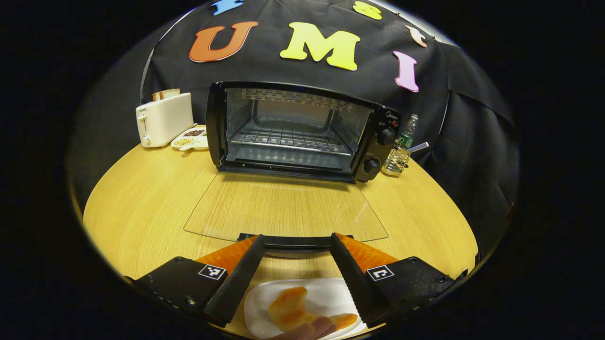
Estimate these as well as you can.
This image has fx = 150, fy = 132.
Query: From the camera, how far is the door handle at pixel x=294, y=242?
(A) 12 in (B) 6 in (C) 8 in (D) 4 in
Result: B
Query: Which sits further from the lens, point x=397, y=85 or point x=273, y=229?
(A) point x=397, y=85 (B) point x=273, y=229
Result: A
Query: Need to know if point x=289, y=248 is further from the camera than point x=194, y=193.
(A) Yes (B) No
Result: B
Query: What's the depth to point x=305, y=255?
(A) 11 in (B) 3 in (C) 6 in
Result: C
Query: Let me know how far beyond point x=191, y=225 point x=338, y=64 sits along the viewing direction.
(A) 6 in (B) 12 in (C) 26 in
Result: B
